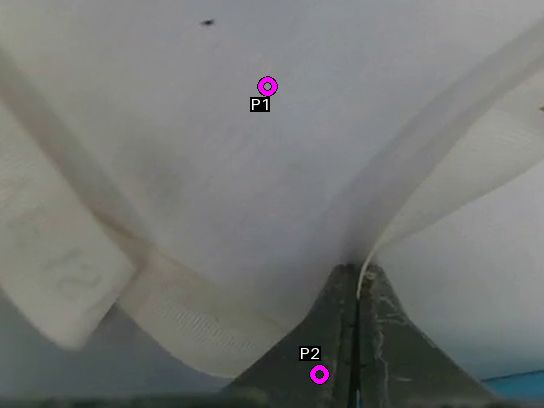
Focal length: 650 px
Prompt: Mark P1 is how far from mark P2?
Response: 0.057 m

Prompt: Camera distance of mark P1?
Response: 0.119 m

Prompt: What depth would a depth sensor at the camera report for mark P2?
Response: 0.084 m

